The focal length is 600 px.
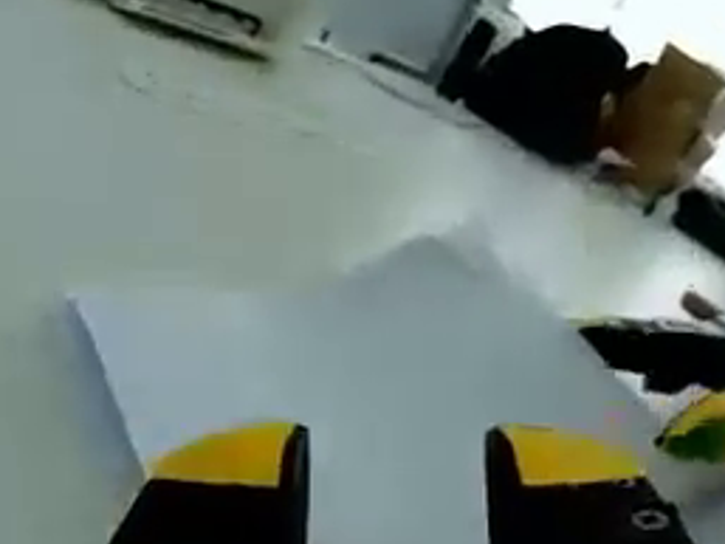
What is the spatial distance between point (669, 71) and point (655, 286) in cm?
114.4

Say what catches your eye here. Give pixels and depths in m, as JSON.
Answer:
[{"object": "brown box", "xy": [664, 111], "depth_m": 1.574}, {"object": "papers", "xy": [362, 350], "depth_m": 0.283}]

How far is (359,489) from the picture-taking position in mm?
205

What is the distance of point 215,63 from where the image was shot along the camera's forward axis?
0.618m

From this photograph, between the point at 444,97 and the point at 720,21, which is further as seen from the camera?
the point at 720,21

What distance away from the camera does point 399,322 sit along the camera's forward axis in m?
0.322

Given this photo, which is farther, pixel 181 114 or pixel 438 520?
pixel 181 114

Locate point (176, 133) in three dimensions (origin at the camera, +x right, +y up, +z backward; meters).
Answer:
(-0.131, 0.093, -0.397)

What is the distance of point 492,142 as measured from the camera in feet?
3.764

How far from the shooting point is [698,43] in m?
2.334

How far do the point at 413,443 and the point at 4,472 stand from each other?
157 mm

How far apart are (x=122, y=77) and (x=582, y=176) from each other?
1262 mm

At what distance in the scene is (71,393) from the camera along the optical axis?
0.571ft

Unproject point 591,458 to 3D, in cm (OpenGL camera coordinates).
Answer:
(4.1, -3.6, -10.1)

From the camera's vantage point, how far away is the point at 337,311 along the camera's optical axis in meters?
0.304

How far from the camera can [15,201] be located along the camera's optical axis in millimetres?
236

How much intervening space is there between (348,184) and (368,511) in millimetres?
333

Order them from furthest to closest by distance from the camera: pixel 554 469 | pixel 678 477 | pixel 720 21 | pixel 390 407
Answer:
1. pixel 720 21
2. pixel 678 477
3. pixel 390 407
4. pixel 554 469
